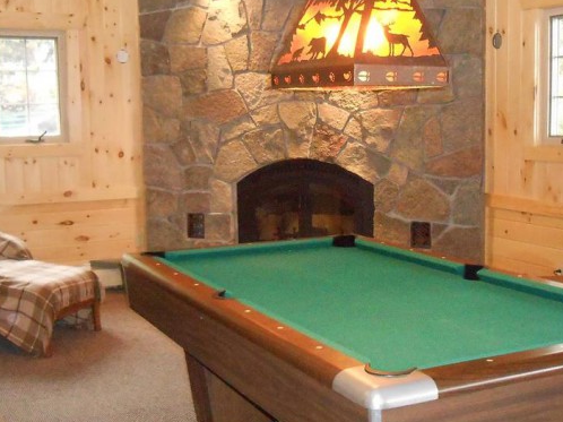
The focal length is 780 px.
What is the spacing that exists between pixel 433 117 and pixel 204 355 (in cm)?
309

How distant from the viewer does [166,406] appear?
12.5ft

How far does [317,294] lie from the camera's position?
2813mm

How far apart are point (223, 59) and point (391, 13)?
2757 mm

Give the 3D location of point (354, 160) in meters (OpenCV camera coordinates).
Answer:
(0.51, -0.35, 5.38)

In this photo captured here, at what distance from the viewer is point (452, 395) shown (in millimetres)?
1775

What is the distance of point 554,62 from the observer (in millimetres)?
4851

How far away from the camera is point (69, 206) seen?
5.99 metres

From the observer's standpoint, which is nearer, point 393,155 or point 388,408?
point 388,408

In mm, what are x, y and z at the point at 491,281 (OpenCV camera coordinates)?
(787, 262, 2912)

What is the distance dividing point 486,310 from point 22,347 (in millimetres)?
3013

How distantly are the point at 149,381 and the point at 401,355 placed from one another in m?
2.38

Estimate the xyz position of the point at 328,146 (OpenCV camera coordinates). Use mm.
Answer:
(329, -452, 5432)

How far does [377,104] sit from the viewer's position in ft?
17.3

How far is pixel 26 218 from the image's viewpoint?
5.89 meters

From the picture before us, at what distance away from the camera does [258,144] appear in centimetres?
556

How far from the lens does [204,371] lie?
3389 millimetres

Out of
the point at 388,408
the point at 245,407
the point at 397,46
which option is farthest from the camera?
the point at 245,407

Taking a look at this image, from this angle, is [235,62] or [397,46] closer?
[397,46]

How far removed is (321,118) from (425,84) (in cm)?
249

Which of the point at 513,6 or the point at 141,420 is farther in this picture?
the point at 513,6

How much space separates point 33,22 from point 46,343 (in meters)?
2.53

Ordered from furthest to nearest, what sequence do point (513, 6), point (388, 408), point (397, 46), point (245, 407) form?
1. point (513, 6)
2. point (245, 407)
3. point (397, 46)
4. point (388, 408)
